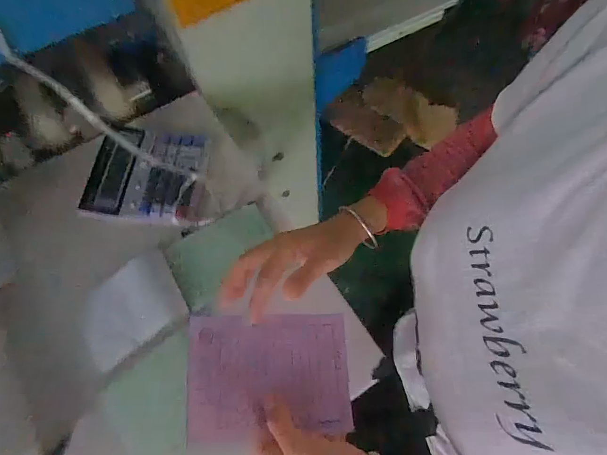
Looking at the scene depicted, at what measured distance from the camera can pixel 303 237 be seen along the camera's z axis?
1.172 ft

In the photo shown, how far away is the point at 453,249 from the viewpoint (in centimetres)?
28.9

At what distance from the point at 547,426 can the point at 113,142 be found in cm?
59.5

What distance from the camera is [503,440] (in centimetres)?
22.9

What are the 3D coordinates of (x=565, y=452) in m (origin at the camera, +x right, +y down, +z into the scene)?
(0.138, 0.119, 0.195)

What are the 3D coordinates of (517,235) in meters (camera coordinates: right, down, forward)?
(0.138, 0.005, 0.239)

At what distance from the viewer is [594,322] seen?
19.3cm

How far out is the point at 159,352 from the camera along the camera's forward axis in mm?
469

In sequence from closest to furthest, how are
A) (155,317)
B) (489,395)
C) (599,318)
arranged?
(599,318) < (489,395) < (155,317)

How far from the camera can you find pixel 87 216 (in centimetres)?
52.4

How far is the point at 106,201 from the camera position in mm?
536

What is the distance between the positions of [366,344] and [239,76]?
0.483 m

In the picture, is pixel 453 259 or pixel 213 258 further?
pixel 213 258

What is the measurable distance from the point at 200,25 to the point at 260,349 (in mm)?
474

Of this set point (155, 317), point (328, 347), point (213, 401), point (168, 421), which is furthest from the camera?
point (155, 317)

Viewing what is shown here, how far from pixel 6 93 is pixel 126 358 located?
44.9 centimetres

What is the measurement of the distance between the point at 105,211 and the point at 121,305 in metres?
0.140

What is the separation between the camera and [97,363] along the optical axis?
45.9 cm

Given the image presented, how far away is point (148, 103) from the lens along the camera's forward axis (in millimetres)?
672

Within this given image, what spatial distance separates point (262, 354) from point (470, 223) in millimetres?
213

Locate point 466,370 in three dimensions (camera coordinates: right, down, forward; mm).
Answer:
(116, 102, 263)

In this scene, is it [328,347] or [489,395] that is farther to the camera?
[328,347]

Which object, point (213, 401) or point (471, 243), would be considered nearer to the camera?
point (471, 243)
